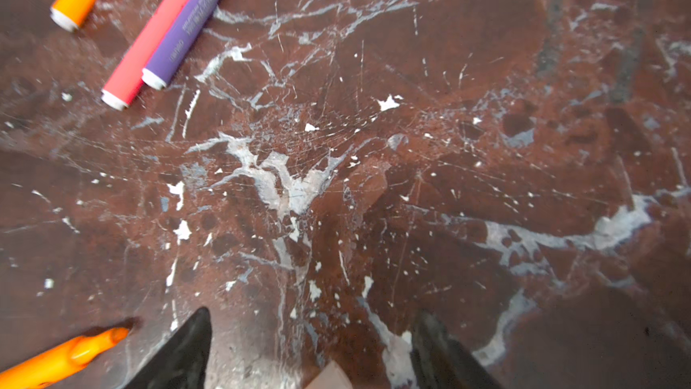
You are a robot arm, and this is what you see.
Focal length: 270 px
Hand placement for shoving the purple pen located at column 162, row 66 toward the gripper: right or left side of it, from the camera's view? left
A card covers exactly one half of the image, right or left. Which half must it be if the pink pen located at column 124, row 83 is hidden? left
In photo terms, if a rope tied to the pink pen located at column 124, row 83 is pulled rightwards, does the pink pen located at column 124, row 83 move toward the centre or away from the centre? toward the centre
